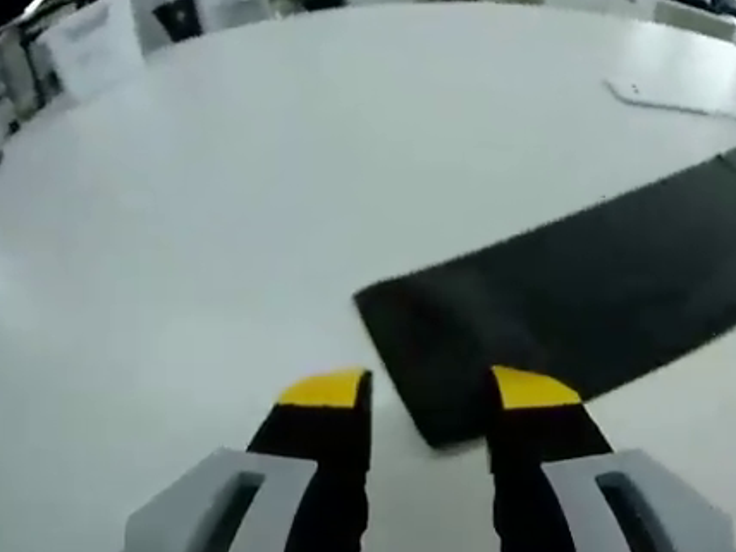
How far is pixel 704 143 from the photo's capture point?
0.702 ft

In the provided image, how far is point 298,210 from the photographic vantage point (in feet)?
0.746

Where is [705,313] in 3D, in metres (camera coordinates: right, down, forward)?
(0.166, 0.028, 0.126)

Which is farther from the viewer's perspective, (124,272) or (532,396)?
(124,272)

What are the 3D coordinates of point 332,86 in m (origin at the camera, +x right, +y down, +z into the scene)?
(-0.044, -0.202, 0.359)

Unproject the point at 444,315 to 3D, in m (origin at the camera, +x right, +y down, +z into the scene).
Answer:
(0.034, 0.018, 0.162)

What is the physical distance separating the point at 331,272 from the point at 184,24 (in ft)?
7.584

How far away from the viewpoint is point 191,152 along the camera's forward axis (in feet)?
1.020

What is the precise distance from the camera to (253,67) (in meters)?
0.468

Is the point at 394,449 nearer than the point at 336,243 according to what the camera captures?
Yes

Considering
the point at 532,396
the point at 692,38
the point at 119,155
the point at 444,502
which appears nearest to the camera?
the point at 532,396

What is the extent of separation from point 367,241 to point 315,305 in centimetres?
4.8

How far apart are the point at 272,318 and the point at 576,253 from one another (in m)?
0.159

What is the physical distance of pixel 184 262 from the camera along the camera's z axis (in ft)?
0.699

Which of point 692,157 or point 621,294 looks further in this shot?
point 692,157

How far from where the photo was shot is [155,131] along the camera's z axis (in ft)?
1.219

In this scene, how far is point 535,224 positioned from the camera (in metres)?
0.189

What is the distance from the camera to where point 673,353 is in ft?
0.400

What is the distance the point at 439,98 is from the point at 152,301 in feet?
0.952

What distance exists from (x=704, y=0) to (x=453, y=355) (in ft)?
9.698

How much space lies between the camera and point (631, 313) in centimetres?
14.0

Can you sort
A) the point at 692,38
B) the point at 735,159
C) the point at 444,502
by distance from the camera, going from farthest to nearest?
the point at 692,38 → the point at 735,159 → the point at 444,502

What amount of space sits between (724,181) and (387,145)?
0.281 m
